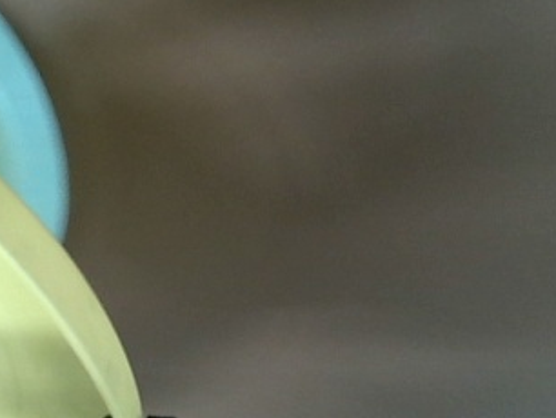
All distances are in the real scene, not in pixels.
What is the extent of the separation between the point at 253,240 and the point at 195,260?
25 millimetres

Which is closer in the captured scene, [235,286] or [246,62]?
[246,62]

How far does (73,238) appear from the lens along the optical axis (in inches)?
10.70

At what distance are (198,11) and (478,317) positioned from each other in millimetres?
138

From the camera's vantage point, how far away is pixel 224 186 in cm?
24.7

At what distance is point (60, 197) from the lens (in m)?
0.258

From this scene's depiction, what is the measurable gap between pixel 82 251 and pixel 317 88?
116 mm

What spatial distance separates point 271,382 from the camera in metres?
0.280

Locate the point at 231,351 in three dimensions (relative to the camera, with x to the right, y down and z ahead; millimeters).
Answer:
(-19, 56, 278)

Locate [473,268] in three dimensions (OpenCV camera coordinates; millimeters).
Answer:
(63, 19, 240)

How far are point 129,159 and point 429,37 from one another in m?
0.110

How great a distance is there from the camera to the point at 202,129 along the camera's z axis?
0.240 metres

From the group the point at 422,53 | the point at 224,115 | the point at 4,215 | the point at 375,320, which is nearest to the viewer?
the point at 4,215

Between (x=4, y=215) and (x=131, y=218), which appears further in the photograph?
(x=131, y=218)

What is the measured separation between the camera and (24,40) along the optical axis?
0.239m

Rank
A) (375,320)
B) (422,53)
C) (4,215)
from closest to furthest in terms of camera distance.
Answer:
1. (4,215)
2. (422,53)
3. (375,320)

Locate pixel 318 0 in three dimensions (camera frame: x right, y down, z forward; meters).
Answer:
(0.012, -0.062, 0.213)

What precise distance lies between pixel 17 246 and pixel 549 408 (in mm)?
206

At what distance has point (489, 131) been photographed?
0.721 feet

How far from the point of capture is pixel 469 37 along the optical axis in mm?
209

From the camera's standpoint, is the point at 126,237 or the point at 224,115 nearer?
the point at 224,115

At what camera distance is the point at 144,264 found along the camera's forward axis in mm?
269

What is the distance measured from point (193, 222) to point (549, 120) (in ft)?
0.397
